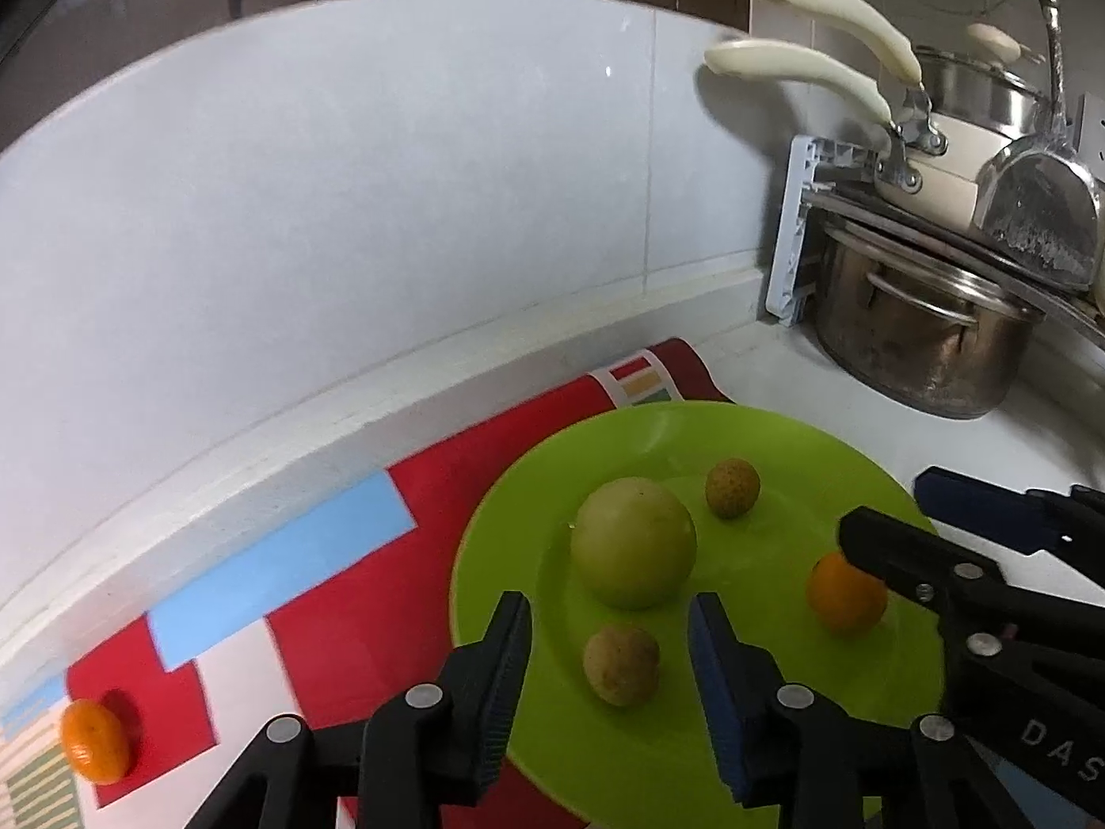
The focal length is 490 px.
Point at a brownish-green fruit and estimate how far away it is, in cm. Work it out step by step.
Pixel: (634, 545)
Endpoints: (587, 498), (677, 588)
Apparent size = √((677 - 587)² + (588 - 498)²) = 127 px
Actual size ≈ 4.8 cm
Distance from the camera = focal length · actual size / apparent size = 490 · 4.8 / 127 = 18.5 cm
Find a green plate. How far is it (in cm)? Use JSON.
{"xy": [634, 770], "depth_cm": 13.7}
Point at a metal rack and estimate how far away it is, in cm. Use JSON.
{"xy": [828, 173], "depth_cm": 29.8}
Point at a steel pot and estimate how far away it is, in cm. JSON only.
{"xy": [938, 338], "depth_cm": 26.5}
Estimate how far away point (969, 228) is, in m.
0.225
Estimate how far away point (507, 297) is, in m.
0.250
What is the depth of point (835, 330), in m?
0.334
